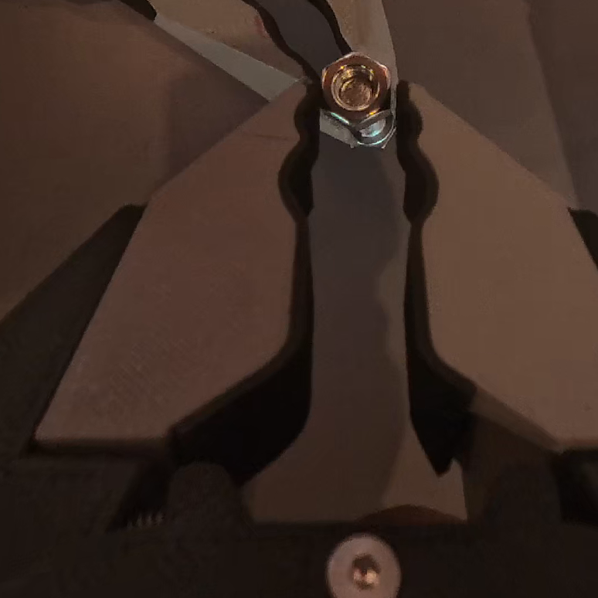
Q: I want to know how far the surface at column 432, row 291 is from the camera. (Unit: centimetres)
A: About 8 cm.
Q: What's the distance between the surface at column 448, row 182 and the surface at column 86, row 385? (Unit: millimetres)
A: roughly 59 mm
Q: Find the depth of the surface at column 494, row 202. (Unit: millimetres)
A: Roughly 94 mm from the viewpoint.
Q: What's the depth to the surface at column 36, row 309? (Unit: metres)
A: I'd estimate 0.08 m.
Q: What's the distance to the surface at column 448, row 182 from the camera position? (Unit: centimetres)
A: 10 cm or so.
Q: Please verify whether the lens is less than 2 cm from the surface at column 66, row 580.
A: No
